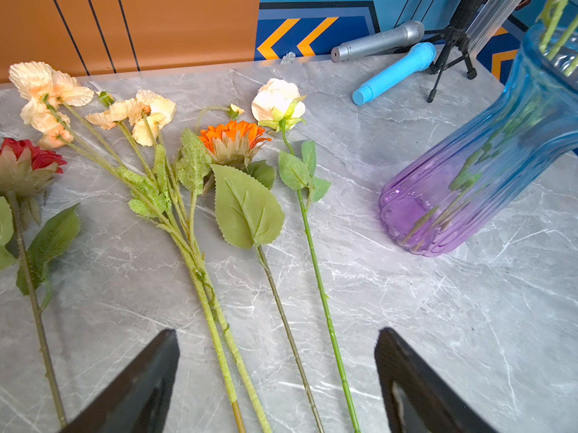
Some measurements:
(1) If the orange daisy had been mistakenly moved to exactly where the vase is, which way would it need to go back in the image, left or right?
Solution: left
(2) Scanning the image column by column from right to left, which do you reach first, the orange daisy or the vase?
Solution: the vase
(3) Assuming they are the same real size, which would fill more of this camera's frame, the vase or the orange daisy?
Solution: the vase
